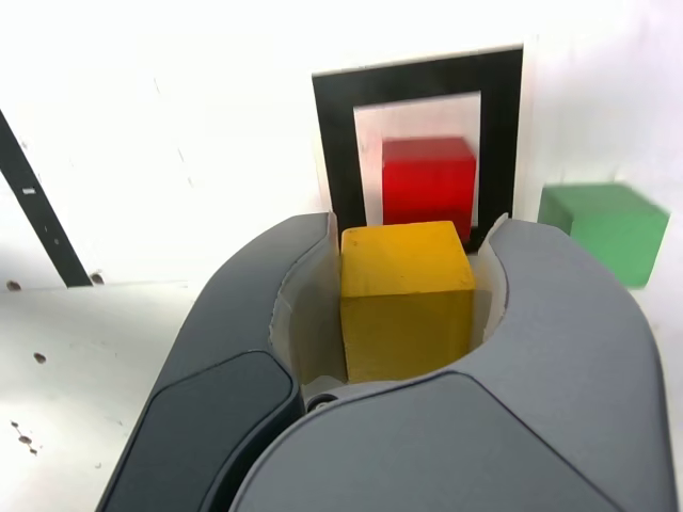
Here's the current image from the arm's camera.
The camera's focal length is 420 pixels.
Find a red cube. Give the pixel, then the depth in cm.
(427,179), 18.1 centimeters
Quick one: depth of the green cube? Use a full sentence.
In camera coordinates, the green cube has a depth of 18.5 centimeters.
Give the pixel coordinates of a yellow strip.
This photo doesn't show any yellow strip.
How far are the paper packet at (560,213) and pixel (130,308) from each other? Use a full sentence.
I'd need a view that shows the paper packet, and this one doesn't.
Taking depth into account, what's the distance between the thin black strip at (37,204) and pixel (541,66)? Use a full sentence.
From the thin black strip at (37,204) to pixel (541,66) it is 28.8 centimeters.
